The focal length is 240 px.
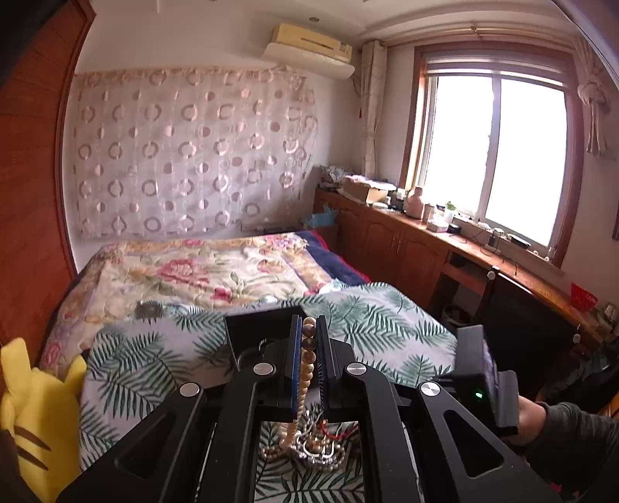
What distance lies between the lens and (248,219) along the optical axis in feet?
7.080

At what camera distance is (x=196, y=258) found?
3.905 ft

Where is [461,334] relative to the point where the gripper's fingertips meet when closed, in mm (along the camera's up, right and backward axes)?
(-36, 152, -63)

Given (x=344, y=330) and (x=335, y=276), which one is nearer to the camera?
(x=344, y=330)

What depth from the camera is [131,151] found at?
4.451ft

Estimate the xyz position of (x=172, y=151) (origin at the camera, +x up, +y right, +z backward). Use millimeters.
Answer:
(906, -1108, -1549)

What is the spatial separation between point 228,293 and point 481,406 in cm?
95.1

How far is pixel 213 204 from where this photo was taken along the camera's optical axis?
6.354 ft

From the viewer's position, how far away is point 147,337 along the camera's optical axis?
32.5 cm

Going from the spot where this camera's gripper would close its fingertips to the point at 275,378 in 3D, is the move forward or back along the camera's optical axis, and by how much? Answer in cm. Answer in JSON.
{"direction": "back", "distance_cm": 5.5}

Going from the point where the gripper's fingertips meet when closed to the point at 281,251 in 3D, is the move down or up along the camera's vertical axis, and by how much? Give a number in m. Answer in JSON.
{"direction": "up", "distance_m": 0.106}

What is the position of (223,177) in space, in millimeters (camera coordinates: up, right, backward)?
(744, -744, -1873)

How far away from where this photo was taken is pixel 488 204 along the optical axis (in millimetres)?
1370

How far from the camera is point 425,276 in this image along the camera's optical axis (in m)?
1.405

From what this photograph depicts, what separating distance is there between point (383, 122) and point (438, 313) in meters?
1.790

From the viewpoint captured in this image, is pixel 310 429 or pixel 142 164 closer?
pixel 310 429

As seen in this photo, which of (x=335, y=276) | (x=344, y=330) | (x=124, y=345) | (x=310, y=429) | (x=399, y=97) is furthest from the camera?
(x=399, y=97)

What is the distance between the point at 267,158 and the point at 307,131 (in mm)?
473

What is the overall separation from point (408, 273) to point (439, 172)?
977 millimetres

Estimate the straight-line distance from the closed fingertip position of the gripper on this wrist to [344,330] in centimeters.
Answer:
31.8

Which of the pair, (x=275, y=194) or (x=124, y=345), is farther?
(x=275, y=194)

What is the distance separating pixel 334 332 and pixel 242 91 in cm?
205.4

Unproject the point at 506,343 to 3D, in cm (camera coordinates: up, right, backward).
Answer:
(-29.1, 72.3, -60.8)

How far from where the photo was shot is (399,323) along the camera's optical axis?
0.462 m

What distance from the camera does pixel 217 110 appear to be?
1.562 m

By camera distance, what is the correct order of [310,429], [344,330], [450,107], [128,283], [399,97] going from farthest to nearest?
[399,97] → [450,107] → [128,283] → [344,330] → [310,429]

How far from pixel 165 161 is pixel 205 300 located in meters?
1.414
